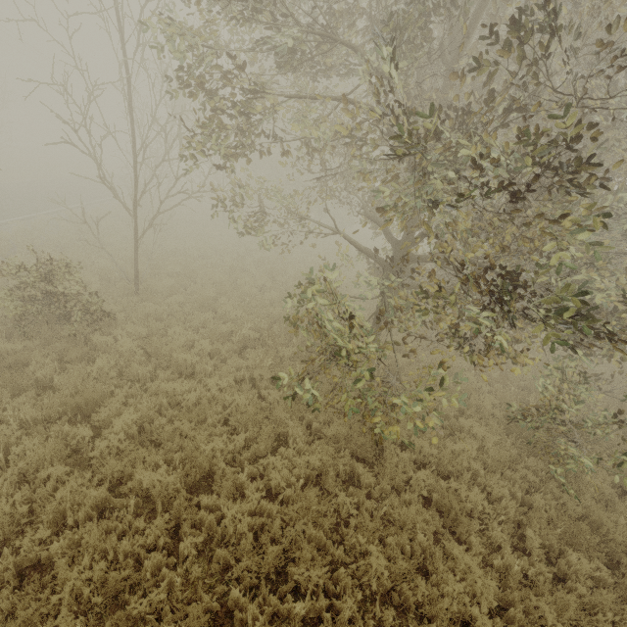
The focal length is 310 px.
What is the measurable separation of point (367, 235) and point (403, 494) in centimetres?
2743

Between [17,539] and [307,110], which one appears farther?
[307,110]

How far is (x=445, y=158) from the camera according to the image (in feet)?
15.5

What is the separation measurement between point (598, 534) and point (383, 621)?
15.2 ft

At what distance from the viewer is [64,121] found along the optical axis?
8328 millimetres

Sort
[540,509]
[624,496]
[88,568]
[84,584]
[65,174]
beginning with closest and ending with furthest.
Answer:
[84,584] < [88,568] < [540,509] < [624,496] < [65,174]

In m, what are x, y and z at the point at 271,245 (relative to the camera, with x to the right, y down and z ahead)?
(-1.22, -1.99, 9.16)

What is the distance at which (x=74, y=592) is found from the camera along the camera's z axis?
3.81 meters

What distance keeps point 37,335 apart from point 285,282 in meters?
9.35

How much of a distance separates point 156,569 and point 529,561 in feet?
19.6

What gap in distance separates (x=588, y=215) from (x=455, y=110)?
3391 millimetres

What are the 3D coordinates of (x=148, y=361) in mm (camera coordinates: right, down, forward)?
(-4315, 1268, 8195)

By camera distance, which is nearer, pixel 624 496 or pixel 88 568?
pixel 88 568

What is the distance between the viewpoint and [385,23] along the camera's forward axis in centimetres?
496

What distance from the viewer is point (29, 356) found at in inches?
290

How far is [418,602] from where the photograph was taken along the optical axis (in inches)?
181

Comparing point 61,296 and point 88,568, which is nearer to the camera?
point 88,568

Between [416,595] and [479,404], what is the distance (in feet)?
17.3

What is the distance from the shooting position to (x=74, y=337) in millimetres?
8578

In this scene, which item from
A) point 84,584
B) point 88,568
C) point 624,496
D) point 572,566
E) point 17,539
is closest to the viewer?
point 84,584

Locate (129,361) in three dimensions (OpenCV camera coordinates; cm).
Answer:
(-477, 126, 814)

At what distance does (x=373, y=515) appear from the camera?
5652 millimetres

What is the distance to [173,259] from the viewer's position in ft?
46.6
